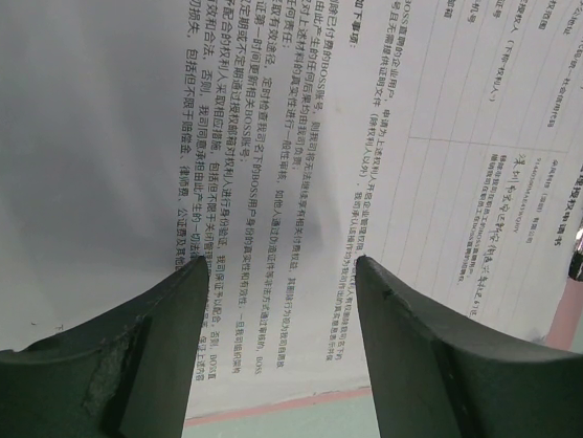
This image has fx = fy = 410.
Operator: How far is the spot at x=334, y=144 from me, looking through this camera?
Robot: 156 mm.
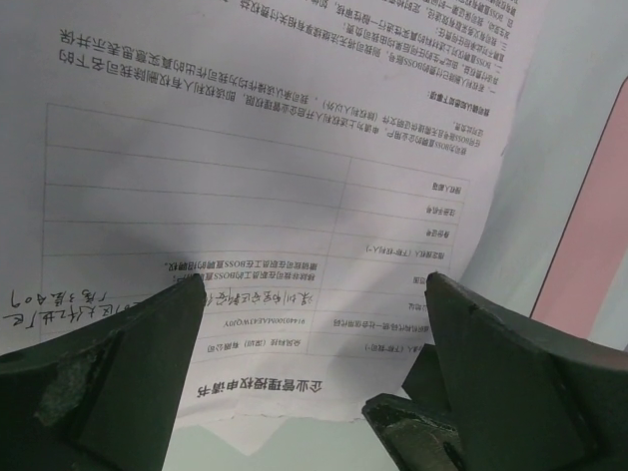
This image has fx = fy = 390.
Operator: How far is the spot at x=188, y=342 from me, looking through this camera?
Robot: 137 mm.
